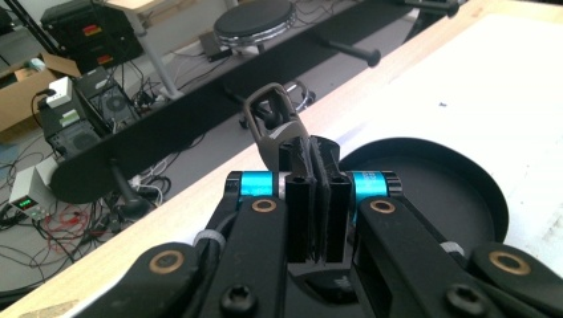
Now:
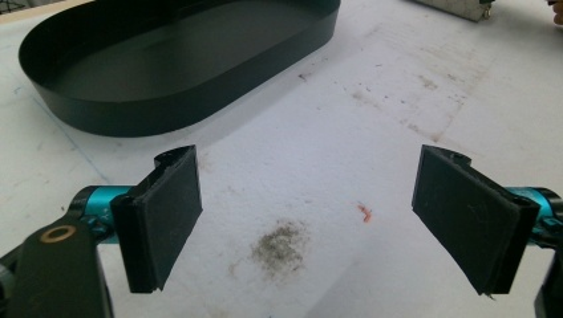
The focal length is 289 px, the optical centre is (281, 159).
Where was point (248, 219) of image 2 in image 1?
out of view
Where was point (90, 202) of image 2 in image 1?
on the gripper
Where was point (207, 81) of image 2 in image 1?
out of view
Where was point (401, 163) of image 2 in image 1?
out of view
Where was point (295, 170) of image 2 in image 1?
out of view
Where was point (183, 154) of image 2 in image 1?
on the gripper
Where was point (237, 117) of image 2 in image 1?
out of view
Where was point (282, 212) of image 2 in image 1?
out of view
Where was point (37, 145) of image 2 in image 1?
out of view
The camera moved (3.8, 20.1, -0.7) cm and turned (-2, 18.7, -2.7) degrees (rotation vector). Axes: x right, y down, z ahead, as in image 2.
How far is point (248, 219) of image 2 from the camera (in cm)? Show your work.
In image 1: out of view, so can't triangulate
Depth by eye ~ 16.1 cm
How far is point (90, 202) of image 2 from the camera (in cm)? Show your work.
In image 1: it moves with the camera, so can't triangulate
Depth by eye ~ 7.7 cm
